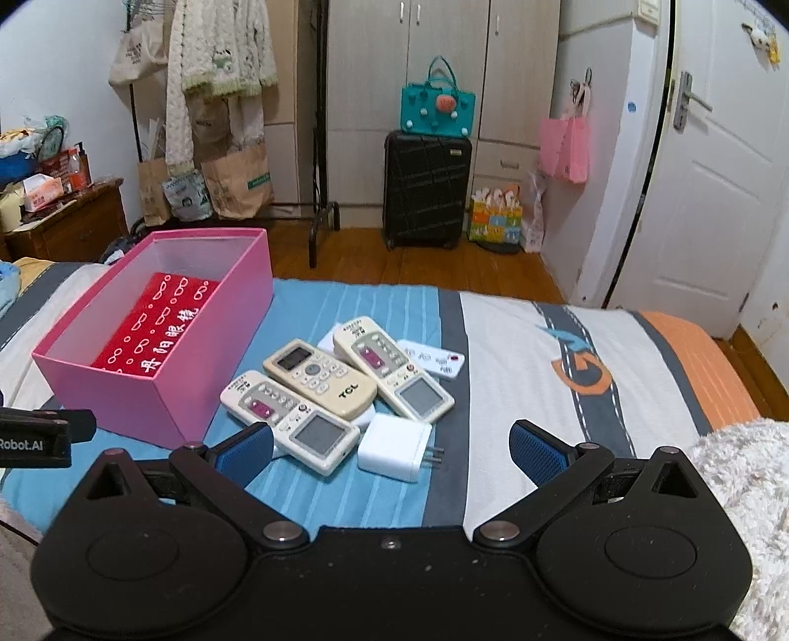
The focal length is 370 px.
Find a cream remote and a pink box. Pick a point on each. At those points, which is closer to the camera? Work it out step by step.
Cream remote: pixel (407, 386), depth ~ 36.0 cm
Pink box: pixel (171, 408), depth ~ 27.1 cm
Comparison: 27.1 < 36.0
Answer: pink box
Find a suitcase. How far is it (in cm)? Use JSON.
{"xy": [425, 185], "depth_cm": 144.7}
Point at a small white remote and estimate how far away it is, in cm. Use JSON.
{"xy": [445, 364], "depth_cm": 40.6}
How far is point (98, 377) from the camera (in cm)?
24.9
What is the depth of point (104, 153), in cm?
111.2
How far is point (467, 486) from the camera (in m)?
0.290
